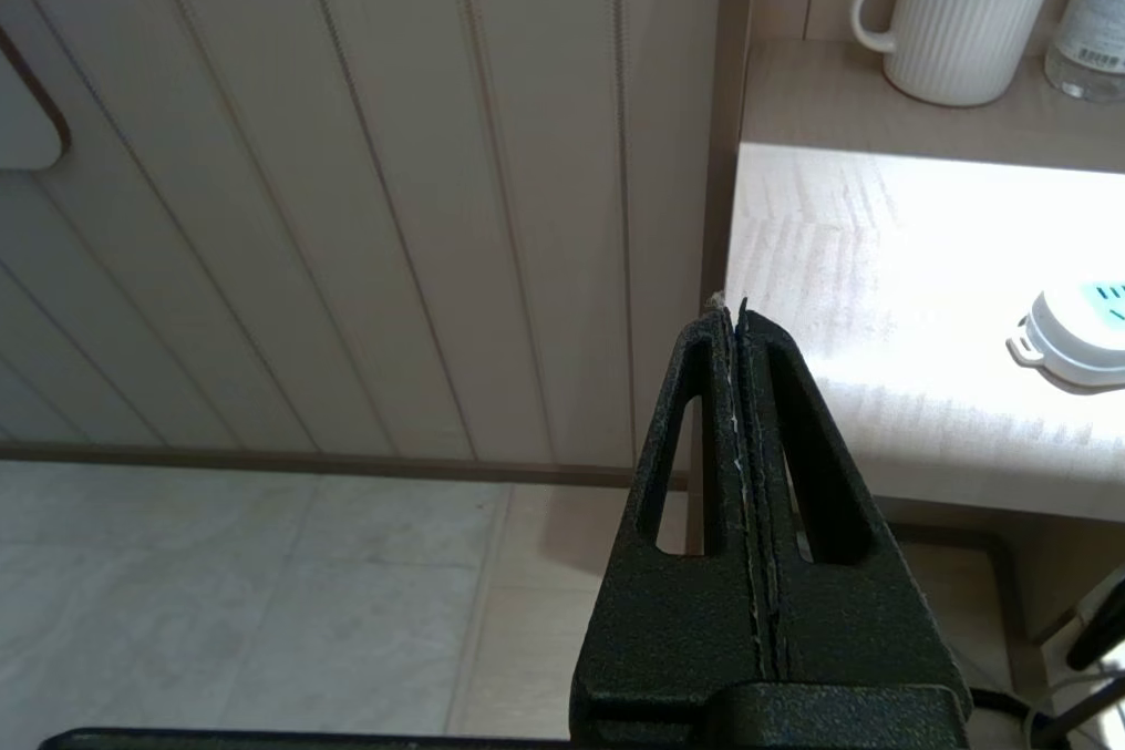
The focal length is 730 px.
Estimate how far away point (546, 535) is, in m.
1.052
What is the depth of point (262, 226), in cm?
77.3
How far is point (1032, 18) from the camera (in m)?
0.453
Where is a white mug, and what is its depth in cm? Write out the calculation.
Position in the image: (950, 44)
Edges: (853, 29), (1030, 29)
Size in pixels = 1030 - 853 = 177 px
True size ≈ 10.8 cm
Depth = focal length · true size / size in pixels = 730 · 10.8 / 177 = 44.5 cm
